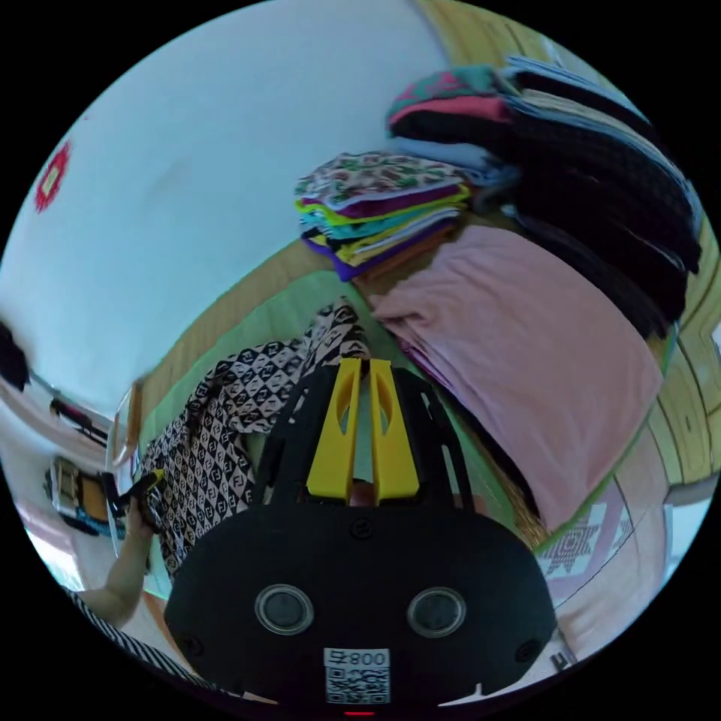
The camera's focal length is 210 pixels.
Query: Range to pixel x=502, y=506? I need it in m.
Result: Pixel x=502, y=506 sits 0.243 m from the camera.
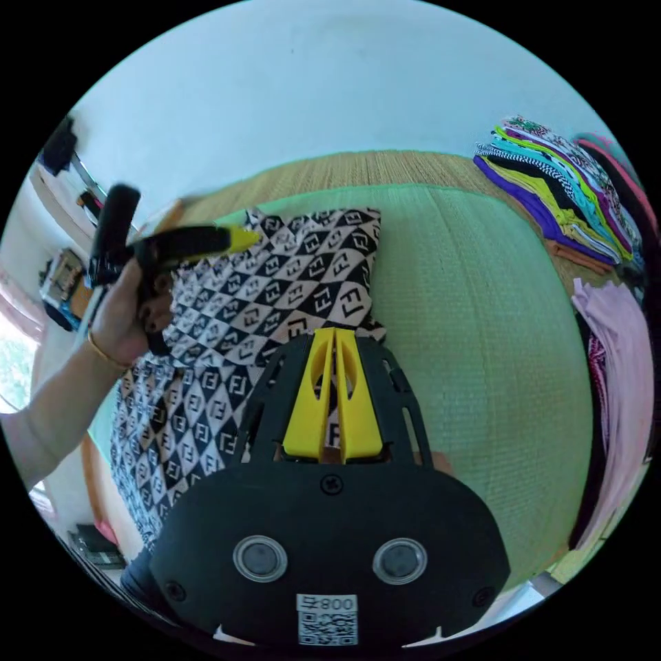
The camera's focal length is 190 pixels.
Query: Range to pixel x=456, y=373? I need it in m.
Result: Pixel x=456, y=373 sits 0.205 m from the camera.
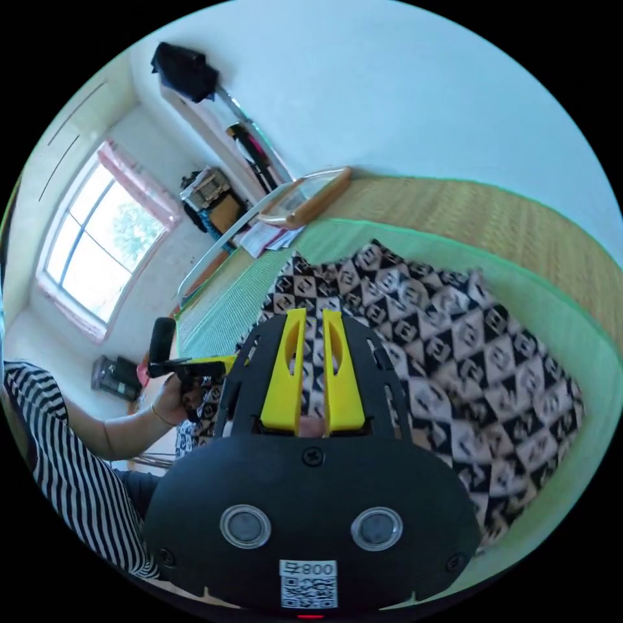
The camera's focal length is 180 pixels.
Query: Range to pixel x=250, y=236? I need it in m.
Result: Pixel x=250, y=236 sits 0.891 m from the camera.
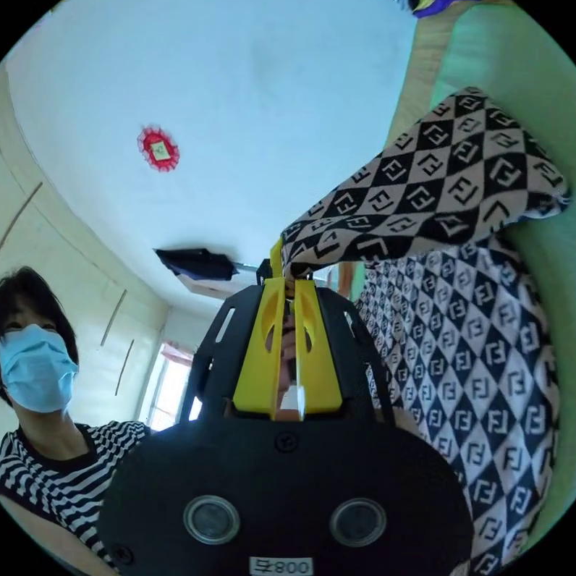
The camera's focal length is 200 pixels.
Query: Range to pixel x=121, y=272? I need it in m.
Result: Pixel x=121, y=272 sits 2.724 m from the camera.
